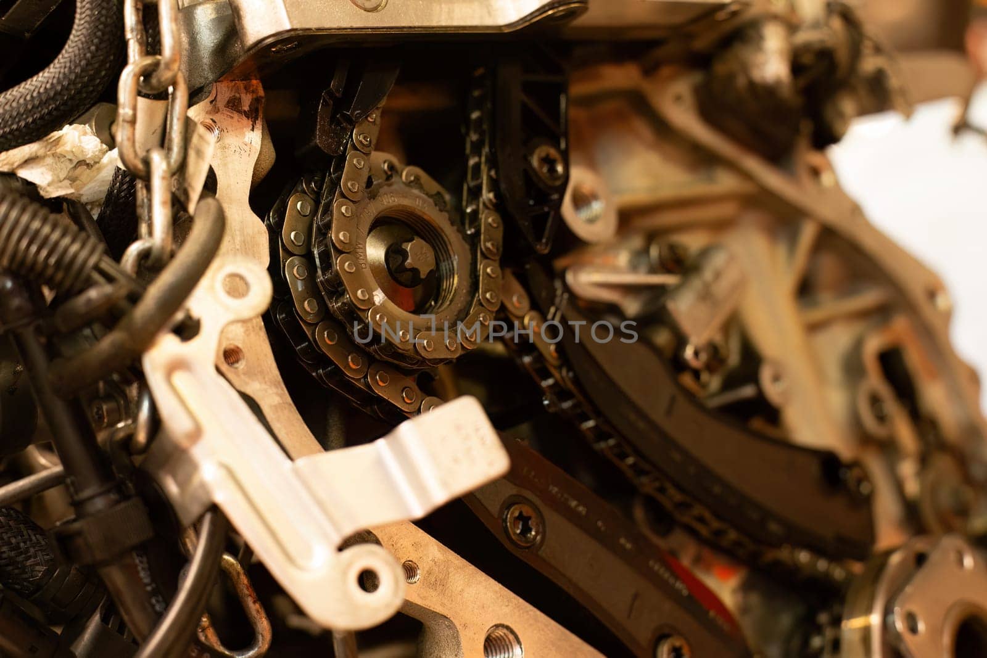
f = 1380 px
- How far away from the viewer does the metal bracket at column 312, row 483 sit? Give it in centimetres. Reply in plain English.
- 34.2 centimetres, roughly.
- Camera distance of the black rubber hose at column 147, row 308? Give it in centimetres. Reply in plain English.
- The camera is 33.3 centimetres from the black rubber hose at column 147, row 308.
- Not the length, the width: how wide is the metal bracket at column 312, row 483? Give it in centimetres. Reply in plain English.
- My estimate is 8.5 centimetres.
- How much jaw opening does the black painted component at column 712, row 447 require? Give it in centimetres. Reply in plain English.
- Close to 3.0 centimetres.
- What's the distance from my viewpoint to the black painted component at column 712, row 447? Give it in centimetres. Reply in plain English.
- It's 50.6 centimetres away.
